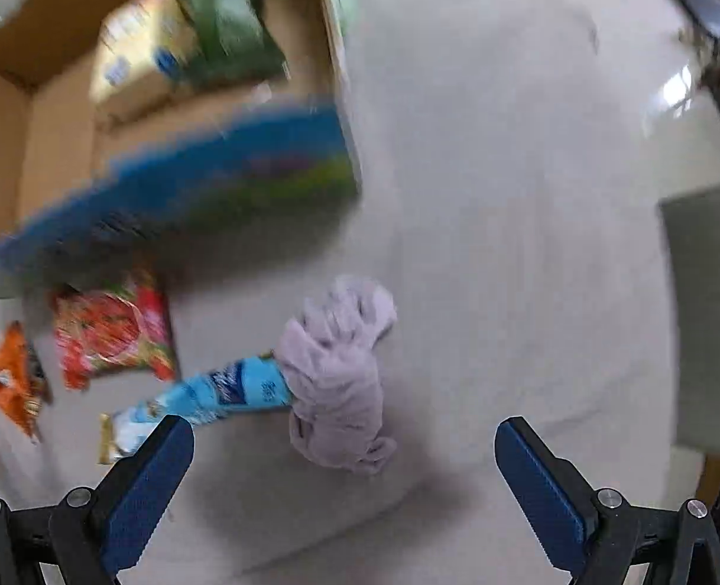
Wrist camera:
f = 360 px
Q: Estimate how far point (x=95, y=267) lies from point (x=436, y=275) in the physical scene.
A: 0.211 meters
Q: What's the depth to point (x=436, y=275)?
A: 0.187 meters
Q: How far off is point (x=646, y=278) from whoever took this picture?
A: 0.177 meters
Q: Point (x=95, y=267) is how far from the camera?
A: 0.190 meters
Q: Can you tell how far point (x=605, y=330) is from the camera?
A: 0.177 meters
